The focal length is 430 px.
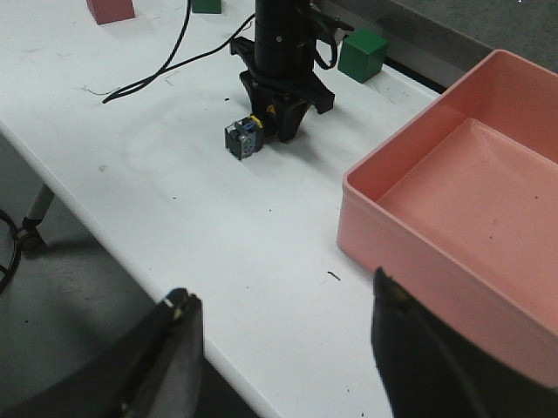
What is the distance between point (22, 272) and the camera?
1.199 meters

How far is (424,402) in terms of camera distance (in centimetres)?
7.9

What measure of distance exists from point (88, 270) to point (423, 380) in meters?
1.274

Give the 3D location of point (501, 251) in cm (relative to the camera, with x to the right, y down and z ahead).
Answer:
(24.0, 5.6, 46.0)

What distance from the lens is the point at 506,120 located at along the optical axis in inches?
22.01

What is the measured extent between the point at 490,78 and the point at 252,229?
1.151 feet

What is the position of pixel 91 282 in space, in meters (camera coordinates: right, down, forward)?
(-0.511, 0.231, 1.192)

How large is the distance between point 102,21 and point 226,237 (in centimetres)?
44.4

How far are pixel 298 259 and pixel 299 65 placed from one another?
0.674 ft

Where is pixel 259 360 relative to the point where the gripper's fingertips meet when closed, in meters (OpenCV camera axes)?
(-0.018, 0.110, 0.261)

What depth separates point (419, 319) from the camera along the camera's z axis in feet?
0.293

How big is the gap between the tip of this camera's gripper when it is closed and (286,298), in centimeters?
30.6

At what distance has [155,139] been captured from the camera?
533 mm

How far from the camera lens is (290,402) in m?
0.359

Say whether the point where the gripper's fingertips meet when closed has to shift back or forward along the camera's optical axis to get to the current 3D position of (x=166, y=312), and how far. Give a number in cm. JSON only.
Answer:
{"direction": "back", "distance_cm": 2.1}

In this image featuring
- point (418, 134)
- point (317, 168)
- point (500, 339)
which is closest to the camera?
point (500, 339)

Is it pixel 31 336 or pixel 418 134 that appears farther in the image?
pixel 31 336

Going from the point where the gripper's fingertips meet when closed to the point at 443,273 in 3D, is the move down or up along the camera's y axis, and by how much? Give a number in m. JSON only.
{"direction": "down", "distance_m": 0.029}

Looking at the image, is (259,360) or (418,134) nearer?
(259,360)

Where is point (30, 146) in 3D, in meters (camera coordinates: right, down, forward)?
(-0.289, -0.061, 0.510)

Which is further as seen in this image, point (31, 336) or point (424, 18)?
point (31, 336)

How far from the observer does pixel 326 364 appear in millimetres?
380

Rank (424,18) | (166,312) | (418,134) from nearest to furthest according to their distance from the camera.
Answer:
(166,312) → (418,134) → (424,18)

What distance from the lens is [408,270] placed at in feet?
1.255

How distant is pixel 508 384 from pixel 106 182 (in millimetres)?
479

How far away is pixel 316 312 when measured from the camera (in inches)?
16.10

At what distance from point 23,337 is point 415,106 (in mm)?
1074
